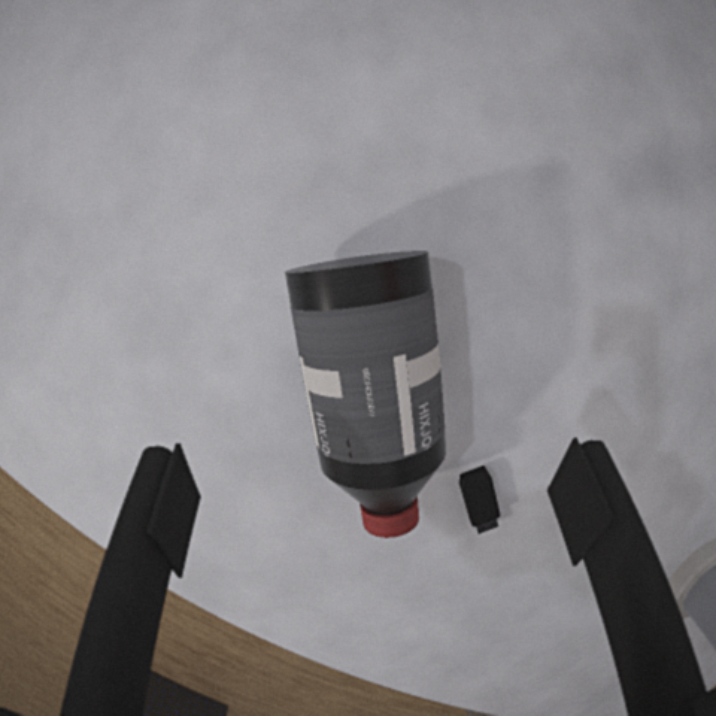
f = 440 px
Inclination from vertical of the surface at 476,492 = 90 degrees
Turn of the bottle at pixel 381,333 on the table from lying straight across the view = 82 degrees
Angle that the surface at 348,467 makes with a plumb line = 58 degrees
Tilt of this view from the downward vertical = 16 degrees
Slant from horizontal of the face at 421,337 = 42 degrees
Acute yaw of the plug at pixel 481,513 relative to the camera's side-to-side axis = 70 degrees
